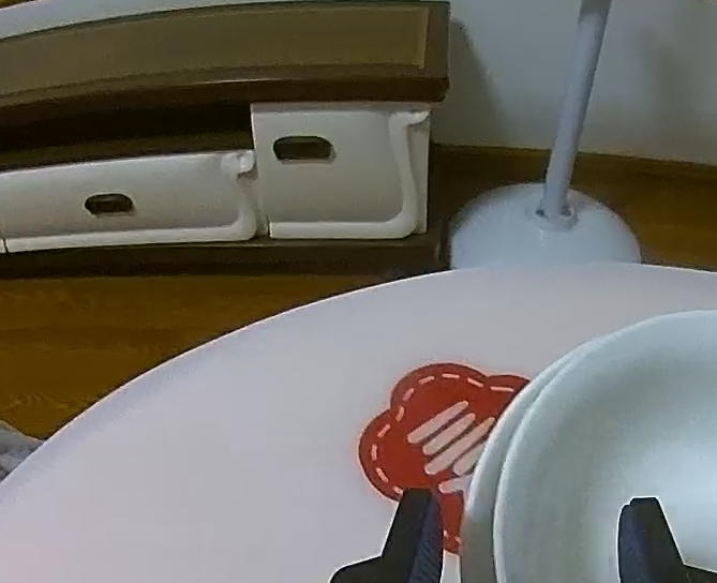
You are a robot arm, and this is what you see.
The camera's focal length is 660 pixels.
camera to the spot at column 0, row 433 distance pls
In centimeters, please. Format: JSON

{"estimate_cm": 77.5}

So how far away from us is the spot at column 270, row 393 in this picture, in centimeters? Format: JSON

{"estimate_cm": 23.1}

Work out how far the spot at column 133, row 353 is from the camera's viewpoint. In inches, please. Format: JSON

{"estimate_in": 43.0}

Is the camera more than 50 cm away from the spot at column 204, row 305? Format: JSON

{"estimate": true}

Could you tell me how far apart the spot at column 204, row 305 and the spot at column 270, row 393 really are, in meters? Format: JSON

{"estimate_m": 0.945}

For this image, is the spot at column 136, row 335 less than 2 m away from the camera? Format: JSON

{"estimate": true}

